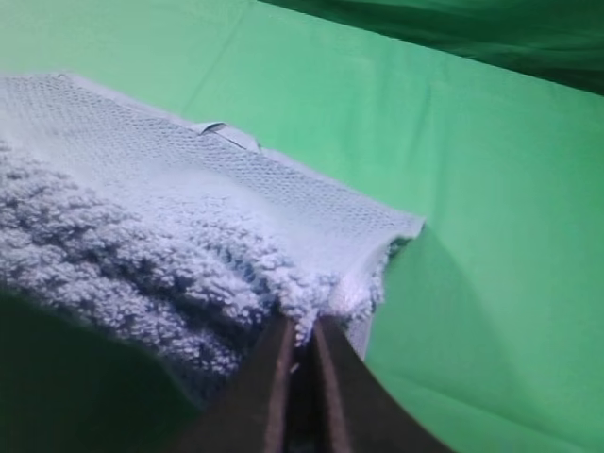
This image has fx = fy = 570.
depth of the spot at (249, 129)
about 53.0 cm
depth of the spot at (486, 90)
about 56.4 cm
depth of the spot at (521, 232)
about 48.7 cm
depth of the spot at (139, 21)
about 58.8 cm
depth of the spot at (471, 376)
about 42.6 cm
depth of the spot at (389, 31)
about 63.1 cm
